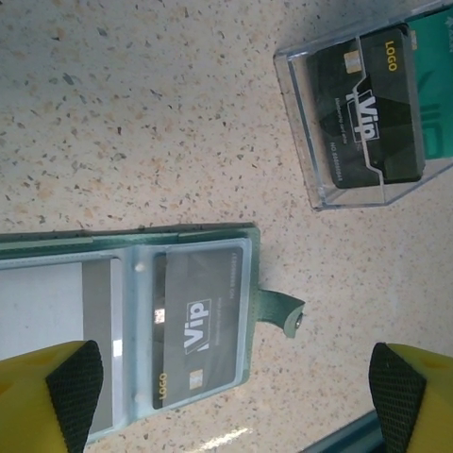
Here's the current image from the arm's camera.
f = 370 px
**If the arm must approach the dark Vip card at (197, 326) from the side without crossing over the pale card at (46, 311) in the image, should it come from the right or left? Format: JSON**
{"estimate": "right"}

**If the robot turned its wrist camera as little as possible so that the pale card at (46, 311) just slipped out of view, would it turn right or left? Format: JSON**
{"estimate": "right"}

